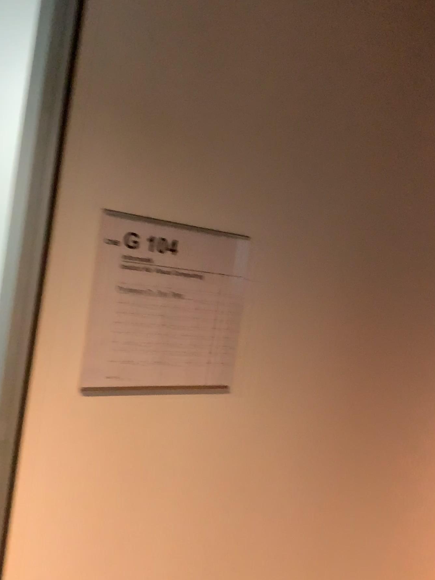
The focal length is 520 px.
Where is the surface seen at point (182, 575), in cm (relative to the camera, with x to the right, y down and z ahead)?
(-5, 40, 74)

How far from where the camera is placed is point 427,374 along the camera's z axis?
99 cm

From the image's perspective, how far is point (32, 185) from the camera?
58 centimetres

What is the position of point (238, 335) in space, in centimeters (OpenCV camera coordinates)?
(3, 6, 74)

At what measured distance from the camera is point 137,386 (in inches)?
25.8

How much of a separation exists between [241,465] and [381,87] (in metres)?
0.63

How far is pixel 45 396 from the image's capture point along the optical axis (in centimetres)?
60

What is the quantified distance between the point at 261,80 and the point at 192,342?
0.36m

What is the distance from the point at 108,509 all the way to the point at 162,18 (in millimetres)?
604

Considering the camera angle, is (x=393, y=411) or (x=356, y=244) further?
(x=393, y=411)

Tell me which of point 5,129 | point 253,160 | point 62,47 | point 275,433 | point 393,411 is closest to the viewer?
point 62,47

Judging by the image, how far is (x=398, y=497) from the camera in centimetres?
99

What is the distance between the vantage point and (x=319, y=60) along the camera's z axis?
0.75 meters

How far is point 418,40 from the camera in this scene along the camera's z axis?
0.86 m

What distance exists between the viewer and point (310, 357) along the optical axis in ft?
2.68

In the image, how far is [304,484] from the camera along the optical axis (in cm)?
85

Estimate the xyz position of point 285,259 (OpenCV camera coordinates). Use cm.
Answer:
(10, -5, 76)

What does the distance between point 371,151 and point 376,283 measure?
217mm

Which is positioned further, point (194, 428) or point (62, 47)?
point (194, 428)

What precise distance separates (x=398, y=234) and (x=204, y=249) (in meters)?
0.39

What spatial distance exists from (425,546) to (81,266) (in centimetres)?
92

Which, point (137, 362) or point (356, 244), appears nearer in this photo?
point (137, 362)

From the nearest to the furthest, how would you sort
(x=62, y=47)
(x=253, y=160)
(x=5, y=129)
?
(x=62, y=47) → (x=5, y=129) → (x=253, y=160)
